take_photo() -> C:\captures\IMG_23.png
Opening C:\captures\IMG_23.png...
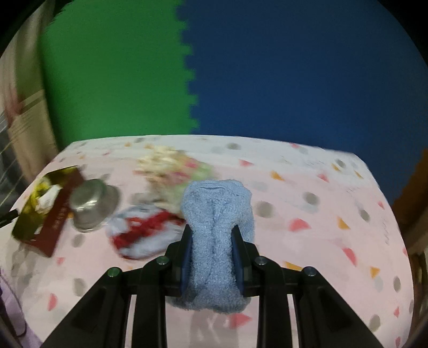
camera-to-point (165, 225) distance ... 0.225 m.
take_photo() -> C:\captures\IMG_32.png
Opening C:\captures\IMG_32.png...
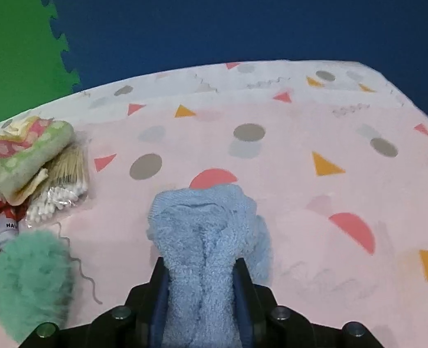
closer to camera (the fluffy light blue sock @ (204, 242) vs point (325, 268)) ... The fluffy light blue sock @ (204, 242).
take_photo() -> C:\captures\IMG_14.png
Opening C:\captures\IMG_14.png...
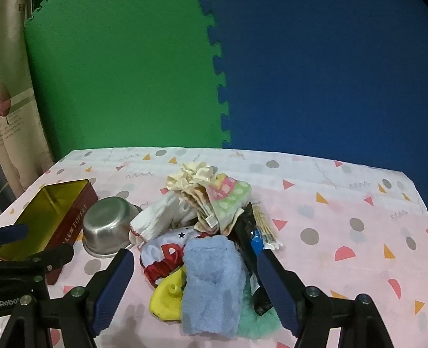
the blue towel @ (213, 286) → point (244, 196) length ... 0.157 m.
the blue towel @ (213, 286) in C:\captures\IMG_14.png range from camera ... 0.169 m.
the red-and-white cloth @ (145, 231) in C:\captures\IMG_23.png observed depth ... 0.213 m.
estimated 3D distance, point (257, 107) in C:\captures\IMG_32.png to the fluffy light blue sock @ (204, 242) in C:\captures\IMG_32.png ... 0.205 m.
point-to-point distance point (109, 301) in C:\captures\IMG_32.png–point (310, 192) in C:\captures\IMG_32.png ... 0.158 m.
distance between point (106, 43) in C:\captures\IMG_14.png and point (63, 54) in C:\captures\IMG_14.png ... 0.223 m.
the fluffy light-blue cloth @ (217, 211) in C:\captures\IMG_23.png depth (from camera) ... 0.127 m.
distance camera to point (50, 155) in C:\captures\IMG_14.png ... 0.650 m.
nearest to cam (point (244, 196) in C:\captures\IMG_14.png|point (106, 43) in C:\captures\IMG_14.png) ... Point (244, 196) in C:\captures\IMG_14.png.
